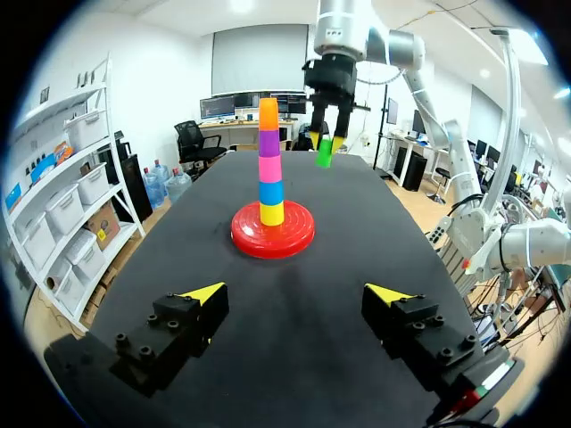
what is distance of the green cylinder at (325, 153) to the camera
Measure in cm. Its depth is about 32.9 centimeters.
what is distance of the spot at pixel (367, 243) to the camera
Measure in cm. Its depth is about 36.3 centimeters.
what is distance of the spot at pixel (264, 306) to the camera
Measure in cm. Its depth is about 24.7 centimeters.
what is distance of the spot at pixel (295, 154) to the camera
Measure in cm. Its depth is about 85.6 centimeters.
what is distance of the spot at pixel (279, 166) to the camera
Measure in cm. Its depth is about 31.7 centimeters.
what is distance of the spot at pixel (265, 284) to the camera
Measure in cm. Its depth is about 27.8 centimeters.
